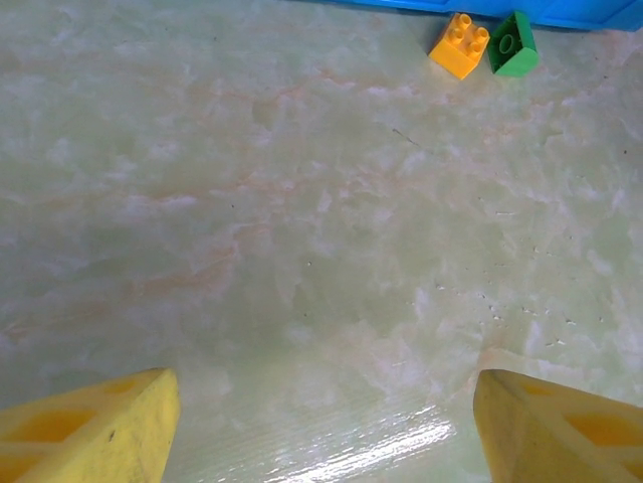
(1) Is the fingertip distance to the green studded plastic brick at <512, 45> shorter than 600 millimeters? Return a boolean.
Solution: true
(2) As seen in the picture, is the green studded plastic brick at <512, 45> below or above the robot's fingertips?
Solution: above
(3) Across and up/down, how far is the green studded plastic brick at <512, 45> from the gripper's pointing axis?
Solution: 136 millimeters right / 57 millimeters up
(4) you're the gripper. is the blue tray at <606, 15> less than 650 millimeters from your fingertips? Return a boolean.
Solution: true
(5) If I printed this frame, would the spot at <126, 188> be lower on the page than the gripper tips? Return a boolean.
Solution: false
